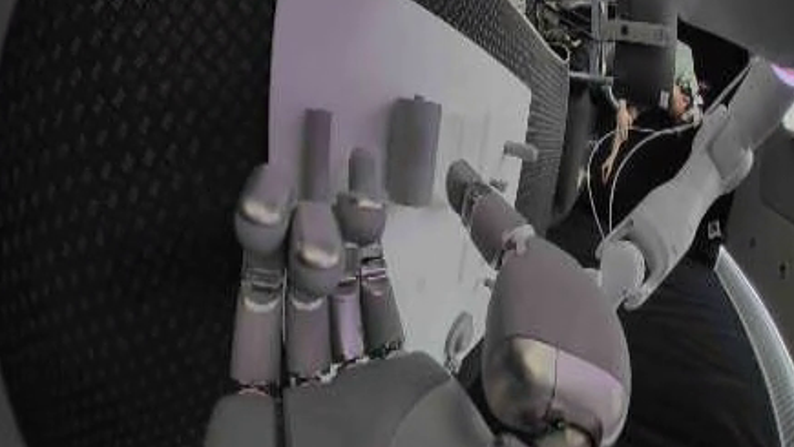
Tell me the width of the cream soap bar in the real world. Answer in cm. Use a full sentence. I can't answer that: there isn't a cream soap bar in the photo.
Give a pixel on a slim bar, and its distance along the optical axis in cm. column 316, row 157, 12.7 centimetres
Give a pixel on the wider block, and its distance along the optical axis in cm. column 413, row 150, 16.7 centimetres
